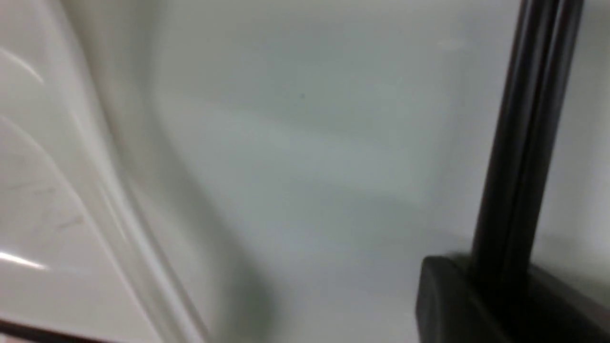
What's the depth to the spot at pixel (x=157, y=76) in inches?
That's 4.2 inches.
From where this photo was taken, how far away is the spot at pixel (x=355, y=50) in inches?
It's roughly 3.9 inches from the lens.
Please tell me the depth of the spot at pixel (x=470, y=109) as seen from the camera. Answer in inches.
Roughly 4.0 inches from the viewpoint.
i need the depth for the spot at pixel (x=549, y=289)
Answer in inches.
Roughly 3.8 inches.
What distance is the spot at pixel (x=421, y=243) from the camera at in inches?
Depth: 4.7 inches.
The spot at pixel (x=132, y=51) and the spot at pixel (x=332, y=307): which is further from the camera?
The spot at pixel (x=332, y=307), it's more distant.
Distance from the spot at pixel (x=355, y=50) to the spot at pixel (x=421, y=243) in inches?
2.2 inches
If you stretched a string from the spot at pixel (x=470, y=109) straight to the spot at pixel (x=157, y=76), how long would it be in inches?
It's about 3.0 inches.
